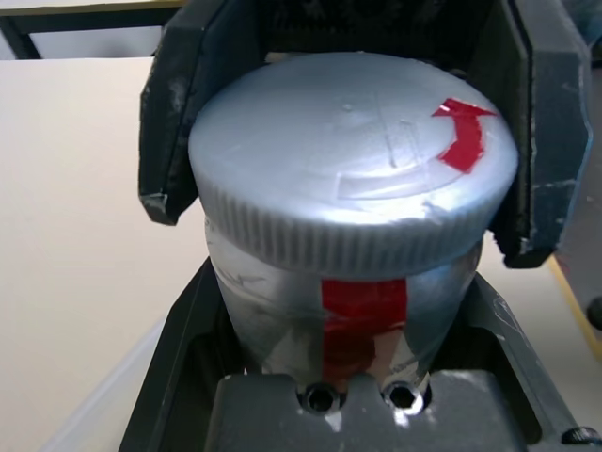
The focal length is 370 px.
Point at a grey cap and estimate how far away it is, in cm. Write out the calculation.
Position in the image: (343, 165)
Opposite edges: (192, 165), (515, 165)
Apparent size = 515 − 192 = 323 px
Real size ≈ 5.8 cm
Distance from the camera = focal length × real size / apparent size = 370 × 5.8 / 323 = 6.6 cm
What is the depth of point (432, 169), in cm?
6.2
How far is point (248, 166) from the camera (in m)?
0.06
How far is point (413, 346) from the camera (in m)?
0.08
